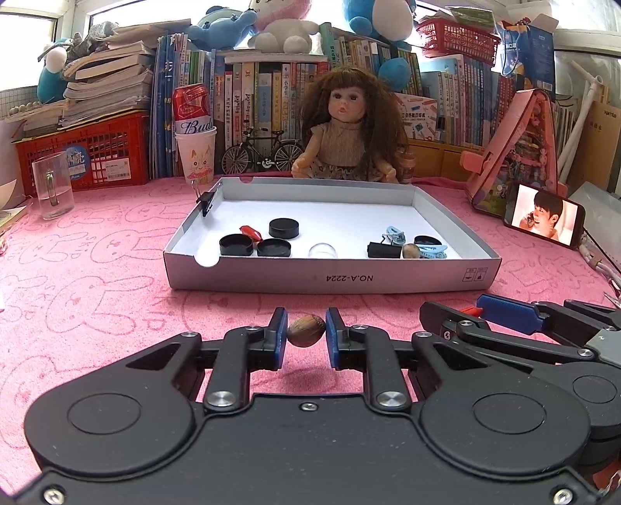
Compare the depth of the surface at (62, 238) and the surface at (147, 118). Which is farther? surface at (147, 118)
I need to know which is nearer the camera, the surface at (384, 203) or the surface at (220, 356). surface at (220, 356)
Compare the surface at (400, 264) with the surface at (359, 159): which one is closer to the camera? surface at (400, 264)
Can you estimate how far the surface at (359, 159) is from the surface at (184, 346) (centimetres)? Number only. 46.9
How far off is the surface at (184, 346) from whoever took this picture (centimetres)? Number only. 8.5
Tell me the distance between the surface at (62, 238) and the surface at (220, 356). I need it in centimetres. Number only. 37.8
